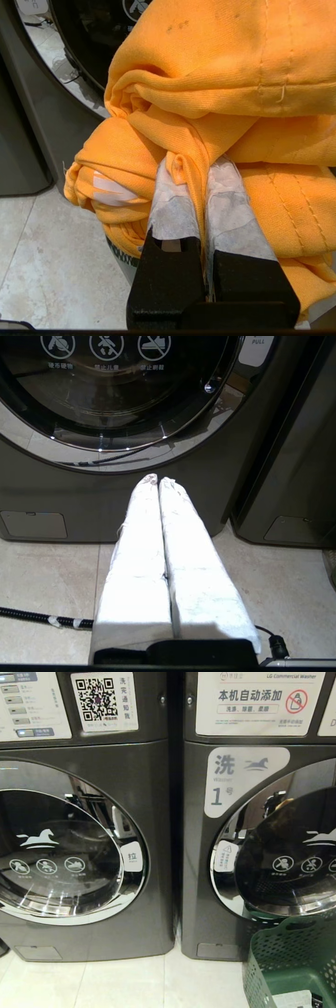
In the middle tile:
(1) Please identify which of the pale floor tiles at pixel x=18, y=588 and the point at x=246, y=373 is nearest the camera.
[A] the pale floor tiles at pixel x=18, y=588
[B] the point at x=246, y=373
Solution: [B] the point at x=246, y=373
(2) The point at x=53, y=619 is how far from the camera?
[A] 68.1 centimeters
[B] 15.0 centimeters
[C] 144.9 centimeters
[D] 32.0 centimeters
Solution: [A] 68.1 centimeters
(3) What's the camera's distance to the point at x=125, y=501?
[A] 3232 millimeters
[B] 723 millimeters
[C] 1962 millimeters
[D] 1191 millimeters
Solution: [B] 723 millimeters
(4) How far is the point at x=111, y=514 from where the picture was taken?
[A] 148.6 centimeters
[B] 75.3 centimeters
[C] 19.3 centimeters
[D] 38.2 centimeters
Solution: [B] 75.3 centimeters
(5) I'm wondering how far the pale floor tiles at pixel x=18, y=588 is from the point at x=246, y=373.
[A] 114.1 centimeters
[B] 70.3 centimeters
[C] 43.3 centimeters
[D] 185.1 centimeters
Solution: [B] 70.3 centimeters
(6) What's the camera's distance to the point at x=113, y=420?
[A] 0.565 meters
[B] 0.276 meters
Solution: [A] 0.565 meters
